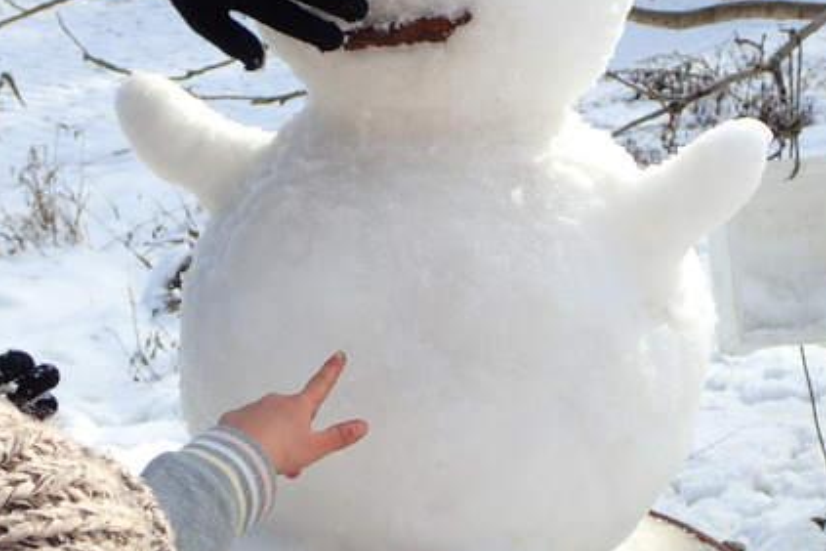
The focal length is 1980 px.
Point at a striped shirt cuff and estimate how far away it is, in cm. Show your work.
Position in the image: (239, 471)
Edges: (209, 430), (266, 514)
Size in the image = √((266 − 209)² + (514 − 430)²) = 102 px
Actual size ≈ 7.6 cm
Distance = focal length × actual size / size in the image = 1980 × 7.6 / 102 = 147.5 cm
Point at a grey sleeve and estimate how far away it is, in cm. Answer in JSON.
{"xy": [211, 497], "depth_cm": 145.9}
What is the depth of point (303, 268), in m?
1.705
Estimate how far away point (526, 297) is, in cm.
167.3
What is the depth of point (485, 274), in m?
1.675
